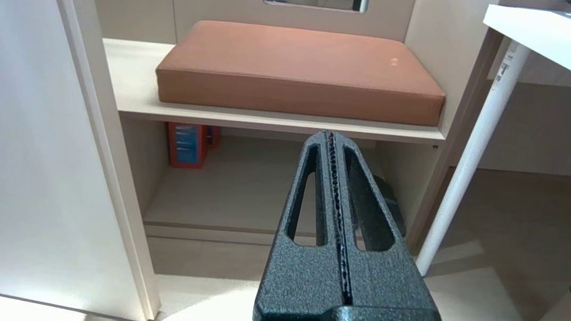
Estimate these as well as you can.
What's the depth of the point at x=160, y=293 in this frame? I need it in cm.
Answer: roughly 90.0 cm
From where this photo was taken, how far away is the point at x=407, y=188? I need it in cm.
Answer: roughly 103.5 cm
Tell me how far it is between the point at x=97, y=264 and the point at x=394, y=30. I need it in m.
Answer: roughly 1.097 m
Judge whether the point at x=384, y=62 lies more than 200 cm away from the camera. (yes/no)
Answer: no
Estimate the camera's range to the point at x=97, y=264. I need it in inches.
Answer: roughly 28.6 in
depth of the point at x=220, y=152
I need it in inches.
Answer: roughly 50.2 in
